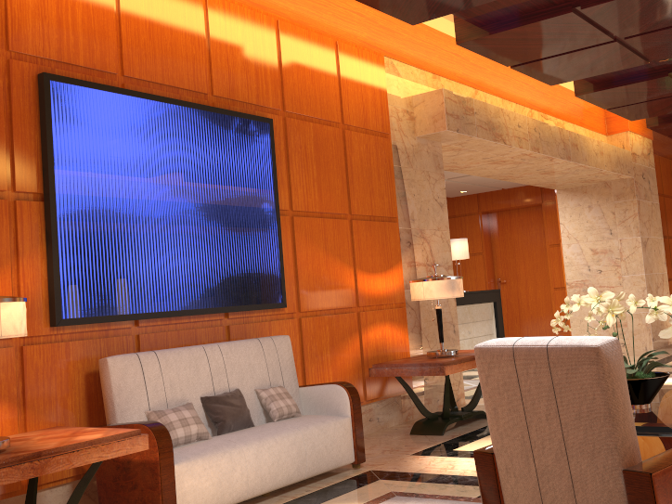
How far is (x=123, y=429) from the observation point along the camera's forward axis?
13.3 ft

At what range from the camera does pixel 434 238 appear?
8.35 meters

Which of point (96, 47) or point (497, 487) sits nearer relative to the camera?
point (497, 487)

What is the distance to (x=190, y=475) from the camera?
4.41 m

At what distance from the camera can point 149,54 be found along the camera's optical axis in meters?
5.45

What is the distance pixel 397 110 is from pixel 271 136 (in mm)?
2125

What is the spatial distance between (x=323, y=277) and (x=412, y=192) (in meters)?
1.80

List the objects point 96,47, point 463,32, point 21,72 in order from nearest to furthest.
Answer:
point 21,72 → point 96,47 → point 463,32

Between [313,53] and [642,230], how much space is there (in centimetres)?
810

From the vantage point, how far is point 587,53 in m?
7.67

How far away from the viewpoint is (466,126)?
840 centimetres

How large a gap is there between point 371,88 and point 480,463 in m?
5.20

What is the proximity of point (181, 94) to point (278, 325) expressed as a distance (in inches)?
72.5

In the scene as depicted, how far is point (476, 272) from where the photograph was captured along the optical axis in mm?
16104

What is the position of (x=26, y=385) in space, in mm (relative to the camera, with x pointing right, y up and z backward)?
(-1674, -722, -4504)

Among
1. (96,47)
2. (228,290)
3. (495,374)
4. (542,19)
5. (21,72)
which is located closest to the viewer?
(495,374)

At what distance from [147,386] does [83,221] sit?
3.39ft

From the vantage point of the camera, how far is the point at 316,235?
670 cm

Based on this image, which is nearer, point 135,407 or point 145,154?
point 135,407

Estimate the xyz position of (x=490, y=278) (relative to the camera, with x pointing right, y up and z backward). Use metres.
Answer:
(3.03, -0.53, -16.08)

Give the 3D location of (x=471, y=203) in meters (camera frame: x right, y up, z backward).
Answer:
(2.68, 0.95, -16.16)

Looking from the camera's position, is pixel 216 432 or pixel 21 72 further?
pixel 216 432

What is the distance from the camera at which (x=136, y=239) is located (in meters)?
5.14
